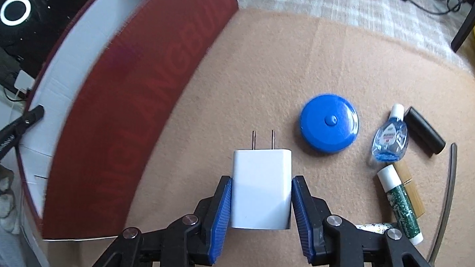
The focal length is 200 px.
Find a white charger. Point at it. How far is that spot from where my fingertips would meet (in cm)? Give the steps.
Where the fingertips would meet: pixel (263, 184), depth ≈ 12.9 cm
White charger: pixel (261, 186), depth ≈ 10.9 cm
Forward = object depth − fingertip depth = 10.9 − 12.9 = -2.0 cm
Right of the fingertips ≈ -0.1 cm
Down from the fingertips ≈ -0.5 cm
Straight-line distance = √(forward² + right² + down²) = √((-2.0)² + (-0.1)² + (-0.5)²) = 2.1 cm
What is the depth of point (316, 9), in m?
0.22
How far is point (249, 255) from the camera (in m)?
0.14
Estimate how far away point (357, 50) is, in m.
0.19
